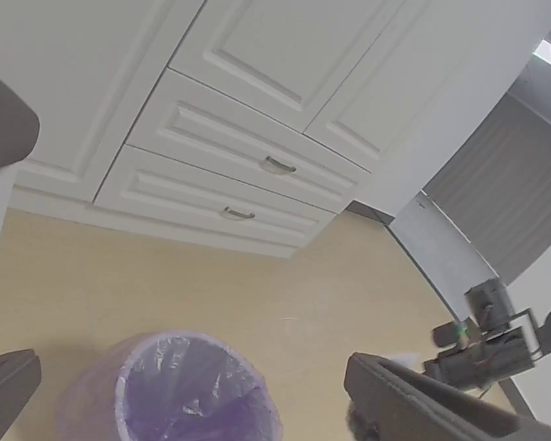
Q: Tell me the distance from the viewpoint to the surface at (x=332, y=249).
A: 170.8 cm.
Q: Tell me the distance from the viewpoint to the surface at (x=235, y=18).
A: 55.0 cm.
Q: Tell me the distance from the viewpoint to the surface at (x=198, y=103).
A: 64.4 cm.
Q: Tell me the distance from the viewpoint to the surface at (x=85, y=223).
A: 74.9 cm.
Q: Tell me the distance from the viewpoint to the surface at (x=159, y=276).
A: 81.2 cm.
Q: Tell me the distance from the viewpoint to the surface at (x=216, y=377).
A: 45.1 cm.
